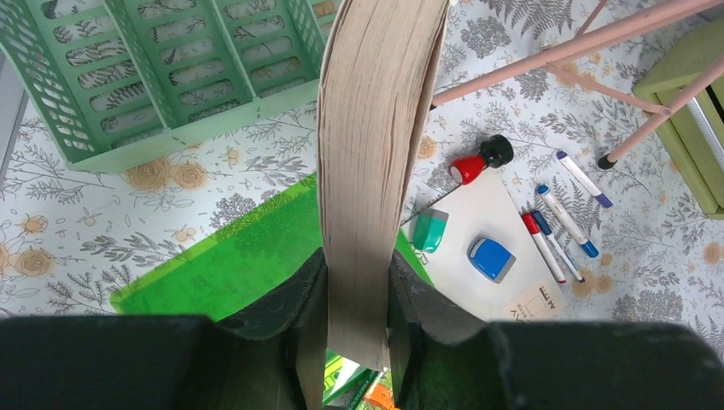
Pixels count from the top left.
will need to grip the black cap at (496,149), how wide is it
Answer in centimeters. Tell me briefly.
The estimated width of the black cap at (496,149) is 3.7 centimeters.
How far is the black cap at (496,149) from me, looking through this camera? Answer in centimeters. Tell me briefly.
Relative to the camera, the black cap at (496,149) sits at a depth of 46.4 centimeters.
